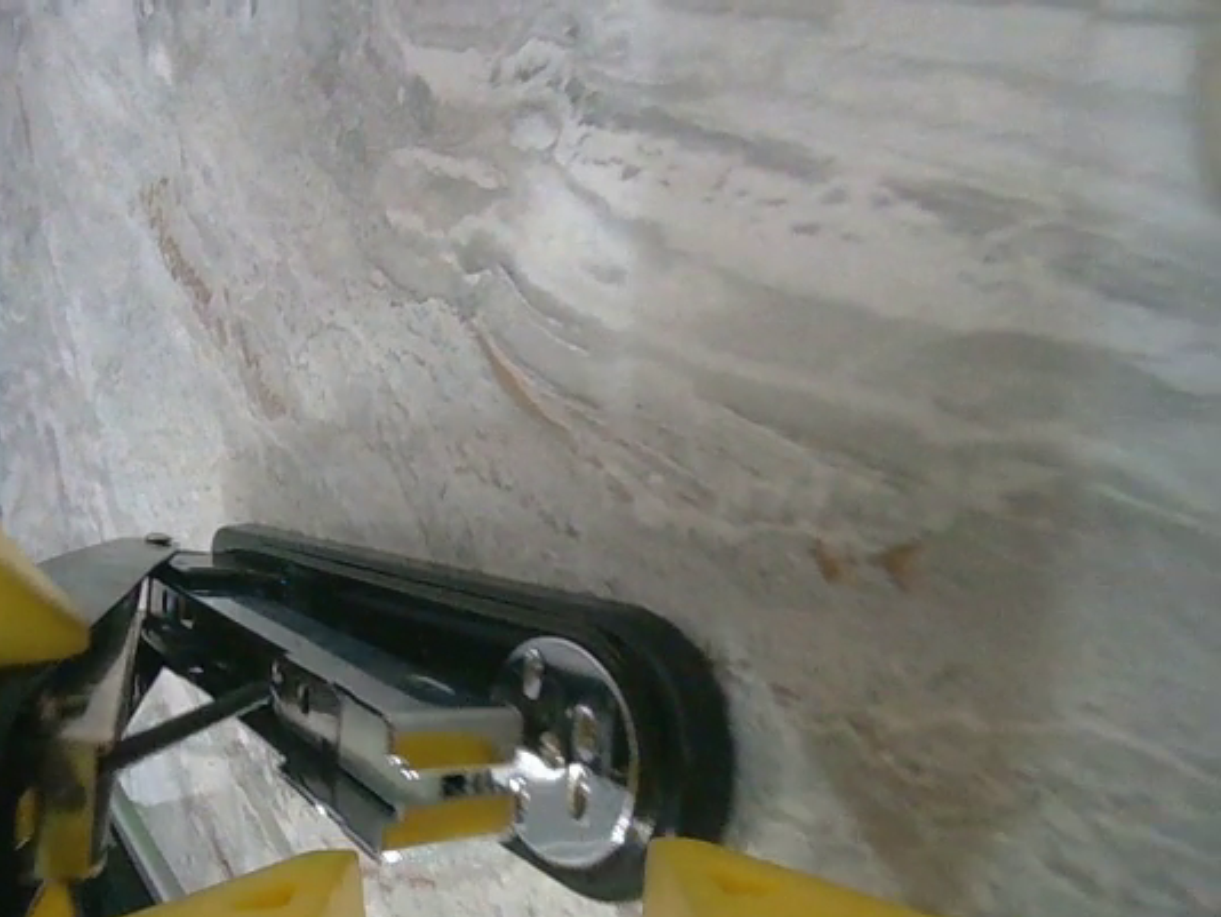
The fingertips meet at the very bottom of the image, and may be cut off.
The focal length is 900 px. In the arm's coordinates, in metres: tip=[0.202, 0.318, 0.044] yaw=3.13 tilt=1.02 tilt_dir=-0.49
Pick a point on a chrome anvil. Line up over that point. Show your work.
Chrome anvil: pixel (565, 746)
Spot straight below the gripper: (622, 852)
Gap right in the image ≈ -0.009 m
Gap up in the image ≈ 0.010 m
Image right, in the arm's axes = (cos(yaw), sin(yaw)) = (cos(3.13), sin(3.13)) = (-1.000, 0.012)
Image up, in the arm's axes = (-sin(yaw), cos(yaw)) = (-0.012, -1.000)
Move = gap right × image right + gap up × image up = -0.009 × (-1.000, 0.012) + 0.010 × (-0.012, -1.000) = (0.009, -0.010) m
New position = tip + move = (0.202, 0.318) + (0.009, -0.010) = (0.211, 0.308) m
Distance to move = √(0.009² + (-0.010)²) = 0.013 m
Lined up to begin with (within 0.02 m)? 0.013 < 0.02, so yes
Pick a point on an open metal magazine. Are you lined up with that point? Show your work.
Open metal magazine: pixel (380, 737)
Spot straight below the gripper: (622, 852)
Gap right in the image ≈ -0.022 m
Gap up in the image ≈ 0.012 m
Image right, in the arm's axes = (cos(yaw), sin(yaw)) = (cos(3.13), sin(3.13)) = (-1.000, 0.012)
Image up, in the arm's axes = (-sin(yaw), cos(yaw)) = (-0.012, -1.000)
Move = gap right × image right + gap up × image up = -0.022 × (-1.000, 0.012) + 0.012 × (-0.012, -1.000) = (0.022, -0.012) m
New position = tip + move = (0.202, 0.318) + (0.022, -0.012) = (0.224, 0.306) m
Distance to move = √(0.022² + (-0.012)²) = 0.025 m
Lined up (within 0.02 m)? 0.025 ≥ 0.02, so no
